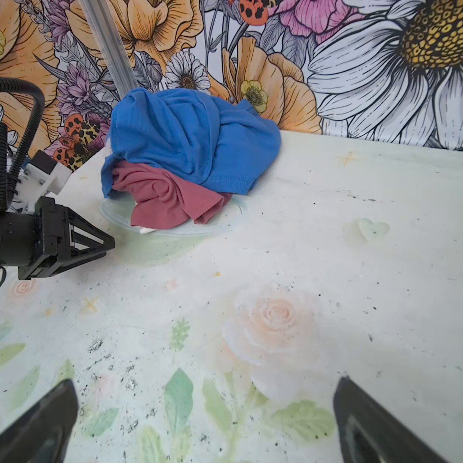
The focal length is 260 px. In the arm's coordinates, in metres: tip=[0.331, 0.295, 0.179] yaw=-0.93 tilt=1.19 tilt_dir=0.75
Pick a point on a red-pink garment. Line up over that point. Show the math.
Red-pink garment: pixel (171, 200)
Spot straight below the gripper: (252, 441)
Offset right in the picture ~ -0.081 m
Offset up in the picture ~ 0.268 m
Picture right, in the arm's axes = (cos(yaw), sin(yaw)) = (cos(-0.93), sin(-0.93)) = (0.598, -0.802)
Picture up, in the arm's axes = (-sin(yaw), cos(yaw)) = (0.802, 0.598)
Move = offset right * picture right + offset up * picture up = -0.081 * (0.598, -0.802) + 0.268 * (0.802, 0.598) = (0.166, 0.225) m
New position = tip + move = (0.331, 0.295) + (0.166, 0.225) = (0.497, 0.520) m
Length of the move = sqrt(0.166**2 + 0.225**2) = 0.280 m
Lined up to begin with (within 0.02 m)? 0.280 >= 0.02, so no
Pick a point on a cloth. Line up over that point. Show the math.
Cloth: pixel (179, 130)
Spot straight below the gripper: (252, 441)
Offset right in the picture ~ -0.054 m
Offset up in the picture ~ 0.337 m
Picture right, in the arm's axes = (cos(yaw), sin(yaw)) = (cos(-0.93), sin(-0.93)) = (0.598, -0.802)
Picture up, in the arm's axes = (-sin(yaw), cos(yaw)) = (0.802, 0.598)
Move = offset right * picture right + offset up * picture up = -0.054 * (0.598, -0.802) + 0.337 * (0.802, 0.598) = (0.238, 0.245) m
New position = tip + move = (0.331, 0.295) + (0.238, 0.245) = (0.569, 0.540) m
Length of the move = sqrt(0.238**2 + 0.245**2) = 0.342 m
Lined up to begin with (within 0.02 m)? 0.342 >= 0.02, so no
